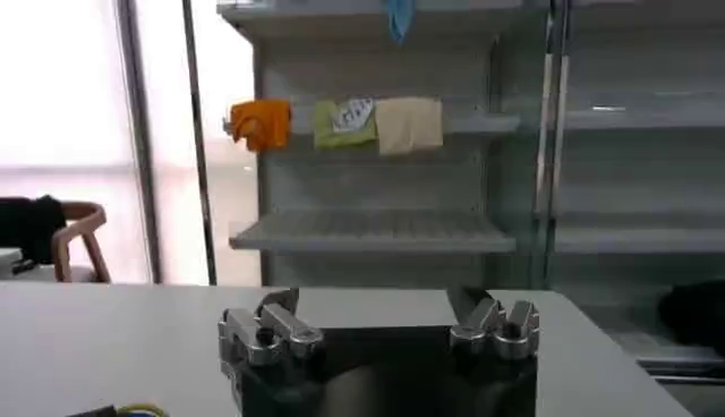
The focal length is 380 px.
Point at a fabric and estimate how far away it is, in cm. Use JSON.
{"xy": [409, 116], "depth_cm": 109.7}
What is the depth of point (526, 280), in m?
1.105
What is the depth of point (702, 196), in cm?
141.8
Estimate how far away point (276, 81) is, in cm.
149.3
